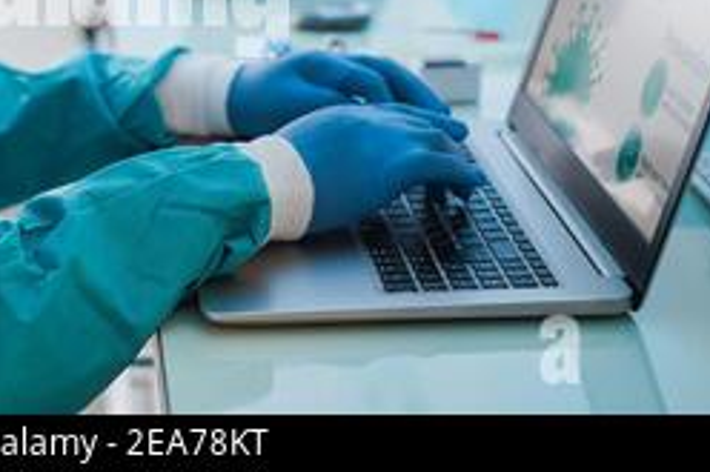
Between point (250, 204) and point (156, 84), the more distant from the lens is point (156, 84).
The laptop keyboard at (453, 247) lies at roughly 1.66 meters from the camera.
The straight-line distance between the laptop keyboard at (453, 247) and the blue latex glove at (319, 90) is 0.23 meters.
The blue latex glove at (319, 90) is at a depth of 1.84 meters.
The camera sees point (476, 213) at a depth of 1.73 meters.
Relative to the camera, point (324, 221) sits at a depth of 1.64 meters.
